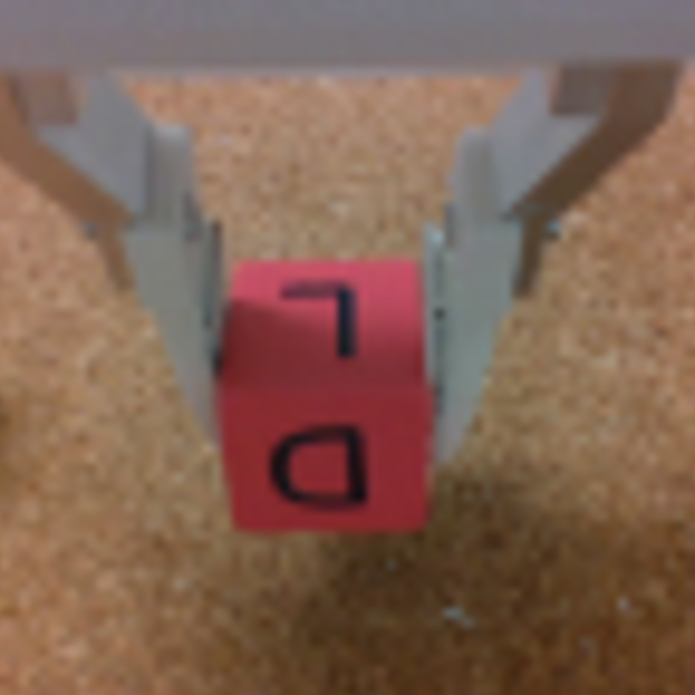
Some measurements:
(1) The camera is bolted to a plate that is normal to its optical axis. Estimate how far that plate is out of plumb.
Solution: about 44 deg
